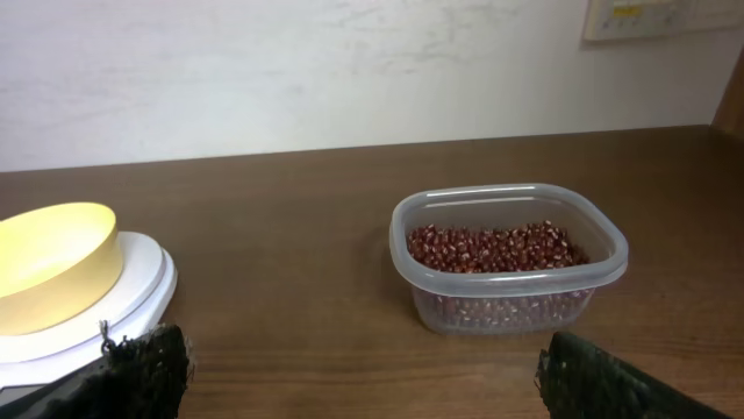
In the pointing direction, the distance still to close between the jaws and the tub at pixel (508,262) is 18.0 centimeters.
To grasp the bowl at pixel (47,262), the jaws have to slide left.
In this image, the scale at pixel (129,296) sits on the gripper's left.
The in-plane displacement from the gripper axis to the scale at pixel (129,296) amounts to 19.2 centimeters left and 11.6 centimeters down.
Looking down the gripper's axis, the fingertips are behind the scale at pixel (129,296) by 16.9 centimeters.
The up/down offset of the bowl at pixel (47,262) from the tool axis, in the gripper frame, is 10.7 centimeters down.
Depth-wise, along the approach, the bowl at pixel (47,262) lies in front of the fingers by 20.4 centimeters.
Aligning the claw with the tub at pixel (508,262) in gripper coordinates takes 10.8 centimeters right and 8.9 centimeters down.
